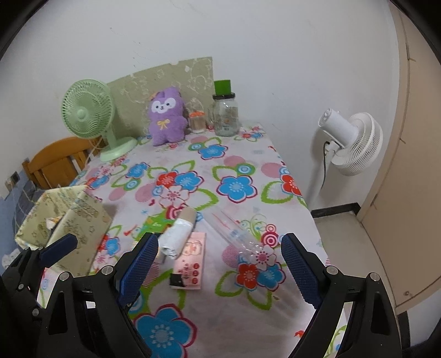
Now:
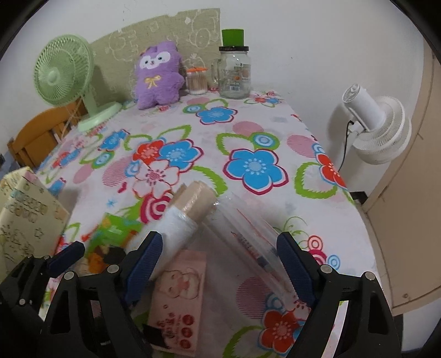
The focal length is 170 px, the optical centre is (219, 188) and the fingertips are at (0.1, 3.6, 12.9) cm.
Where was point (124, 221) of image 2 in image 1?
[162, 219]
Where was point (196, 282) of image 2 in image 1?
[199, 246]
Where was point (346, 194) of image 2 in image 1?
[300, 200]
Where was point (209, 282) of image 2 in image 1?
[207, 248]
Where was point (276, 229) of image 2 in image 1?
[245, 221]
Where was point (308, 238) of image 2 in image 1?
[266, 225]
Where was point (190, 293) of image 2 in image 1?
[196, 252]
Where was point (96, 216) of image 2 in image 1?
[134, 220]
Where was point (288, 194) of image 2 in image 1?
[256, 202]
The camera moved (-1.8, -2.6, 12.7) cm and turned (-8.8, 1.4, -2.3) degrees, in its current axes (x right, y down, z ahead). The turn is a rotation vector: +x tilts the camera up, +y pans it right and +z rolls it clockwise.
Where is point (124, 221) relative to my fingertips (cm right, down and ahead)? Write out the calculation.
In image 1: (162, 219)
Lens distortion: large, but it has little effect on this depth
Corrected for the turn = (162, 219) rotated by (8.8, -1.4, 2.3) degrees = (158, 190)
Parallax in x = 158 − 124 = 34 px
Pixels from centre = 158 − 219 = -61 px
Depth = (focal length × move right − pixels from centre × move ahead) ÷ parallax = (170 × (-1.8) − (-61) × 12.7) ÷ 34 = (-306 − (-774.7)) ÷ 34 = 468.7 ÷ 34 = 13.8 cm
Right of the camera ≈ -8.8 cm
Down from the camera ≈ 3.0 cm
From the fingertips = (right, down, depth) − fingertips = (-8.8, 3.0, 13.8) − (0.1, 3.6, 12.9) = (-8.9, -0.6, 0.9) cm
Between the fingers? no
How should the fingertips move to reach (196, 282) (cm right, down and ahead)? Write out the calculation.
In image 1: (199, 246)
Lens distortion: too large to triangulate
Depth ≈ 11.6 cm
Right of the camera ≈ -1.8 cm
Down from the camera ≈ 7.3 cm
From the fingertips = (right, down, depth) − fingertips = (-1.8, 7.3, 11.6) − (0.1, 3.6, 12.9) = (-1.9, 3.7, -1.3) cm
Between the fingers? no
